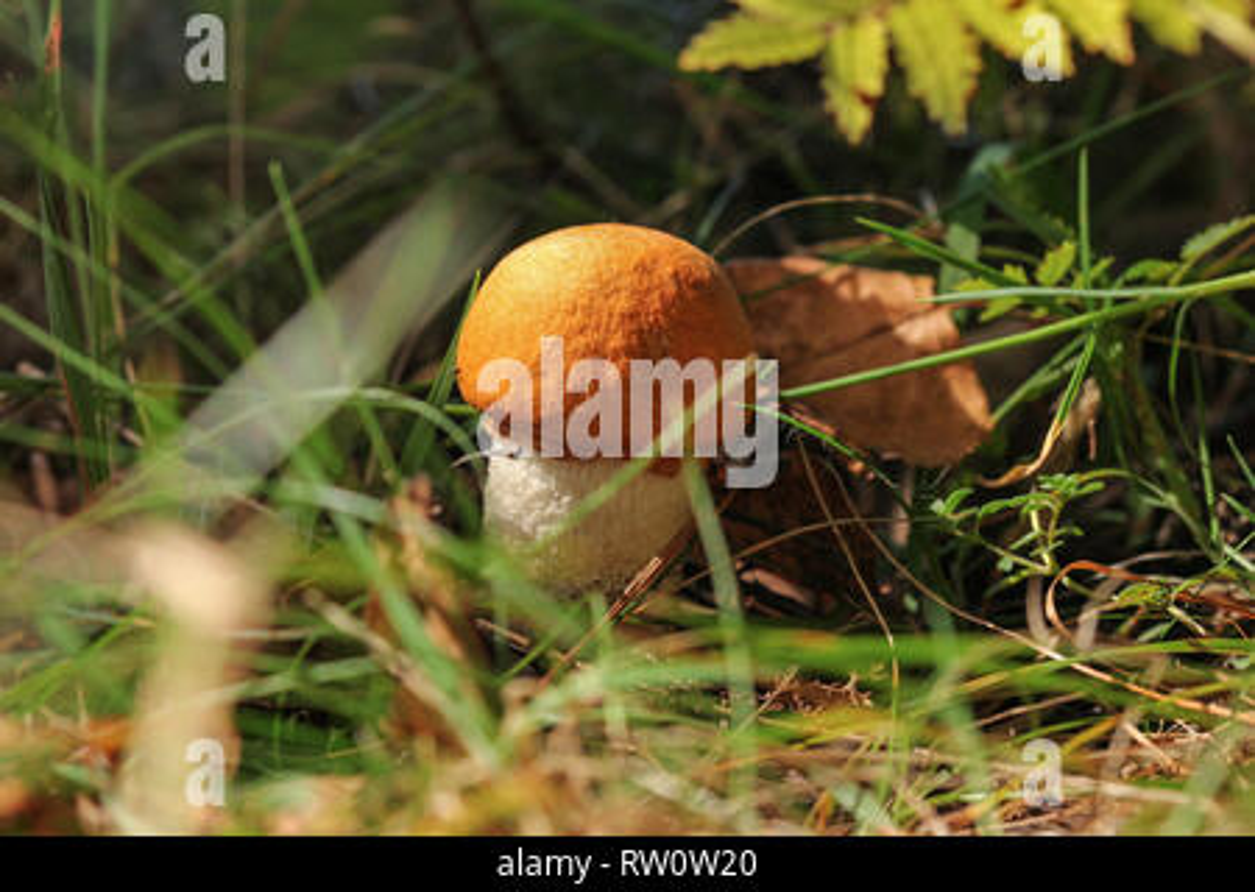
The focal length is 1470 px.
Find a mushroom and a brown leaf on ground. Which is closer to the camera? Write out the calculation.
Mushroom: pixel (606, 363), depth ≈ 25.6 cm
Brown leaf on ground: pixel (865, 341), depth ≈ 31.4 cm
Depths: 25.6 < 31.4
Answer: mushroom
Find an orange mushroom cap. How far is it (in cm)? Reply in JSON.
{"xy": [601, 310], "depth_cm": 25.6}
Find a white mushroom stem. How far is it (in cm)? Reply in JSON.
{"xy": [589, 536], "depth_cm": 27.9}
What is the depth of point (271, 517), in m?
0.29
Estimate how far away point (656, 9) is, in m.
0.41
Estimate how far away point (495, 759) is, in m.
0.22
